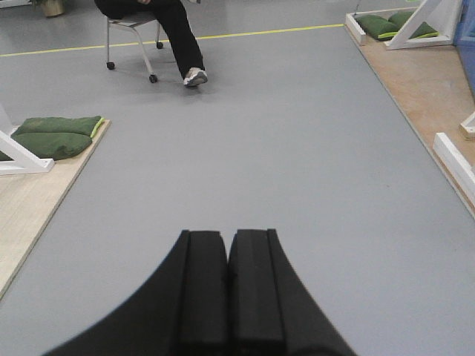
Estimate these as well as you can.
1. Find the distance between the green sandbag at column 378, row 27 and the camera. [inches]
102.9
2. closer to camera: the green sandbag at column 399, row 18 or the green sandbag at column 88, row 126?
green sandbag at column 88, row 126
